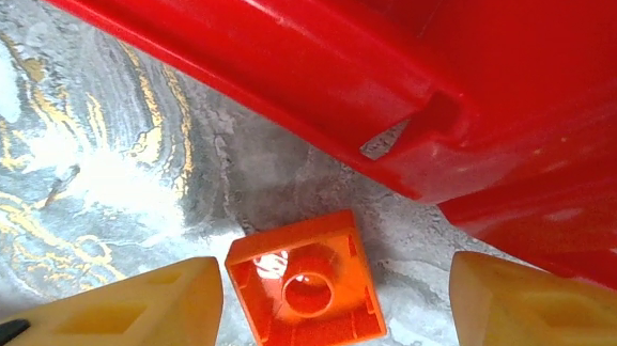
Q: Assuming x increases rightward, does the red tray seen at <452, 22> have a smaller x-coordinate than the image's centre pixel?
A: no
Q: Would shoving the red tray seen at <452, 22> rightward bring it closer to the middle of the picture?
A: no
